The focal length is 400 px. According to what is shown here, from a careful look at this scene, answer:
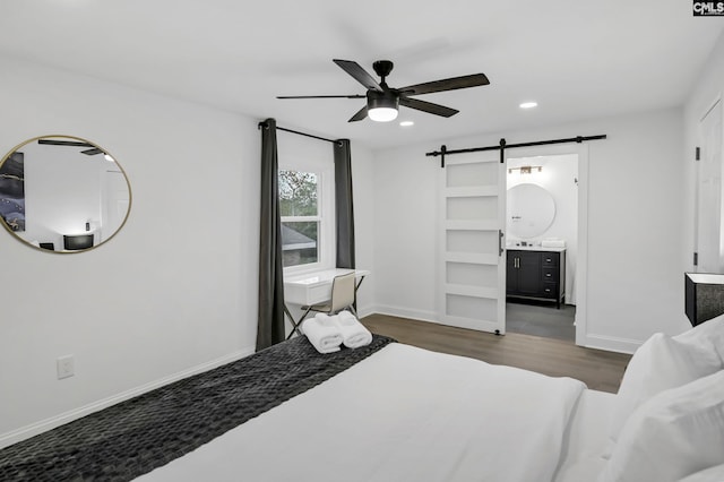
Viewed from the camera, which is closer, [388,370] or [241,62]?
[388,370]

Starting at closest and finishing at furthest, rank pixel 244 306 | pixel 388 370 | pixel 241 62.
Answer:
1. pixel 388 370
2. pixel 241 62
3. pixel 244 306

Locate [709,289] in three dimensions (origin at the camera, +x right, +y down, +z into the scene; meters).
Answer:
(1.55, 0.21, 1.78)

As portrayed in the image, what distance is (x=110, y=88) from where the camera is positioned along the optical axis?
2869 millimetres

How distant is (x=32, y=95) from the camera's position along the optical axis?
98.8 inches

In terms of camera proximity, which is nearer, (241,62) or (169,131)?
(241,62)

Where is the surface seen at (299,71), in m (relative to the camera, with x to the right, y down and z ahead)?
(-0.42, -1.14, 2.69)

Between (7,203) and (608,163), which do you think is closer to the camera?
(7,203)

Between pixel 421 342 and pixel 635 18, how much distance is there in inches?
133

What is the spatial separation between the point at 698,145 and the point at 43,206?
462cm

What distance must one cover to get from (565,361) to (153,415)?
357 centimetres

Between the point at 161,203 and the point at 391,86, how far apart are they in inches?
80.2

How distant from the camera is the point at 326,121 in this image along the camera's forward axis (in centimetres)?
408

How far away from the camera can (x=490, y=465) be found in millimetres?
1251

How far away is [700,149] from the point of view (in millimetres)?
2896

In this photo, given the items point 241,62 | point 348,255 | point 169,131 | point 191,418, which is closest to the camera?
point 191,418

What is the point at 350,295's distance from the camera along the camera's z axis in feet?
14.0

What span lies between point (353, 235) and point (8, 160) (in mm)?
3336

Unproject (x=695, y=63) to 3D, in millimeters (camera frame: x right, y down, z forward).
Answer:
(2192, -1165, 2621)

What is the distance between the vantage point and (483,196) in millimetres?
4840

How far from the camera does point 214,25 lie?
2076mm

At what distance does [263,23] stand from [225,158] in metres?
1.81

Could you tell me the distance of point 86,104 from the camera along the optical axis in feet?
9.02
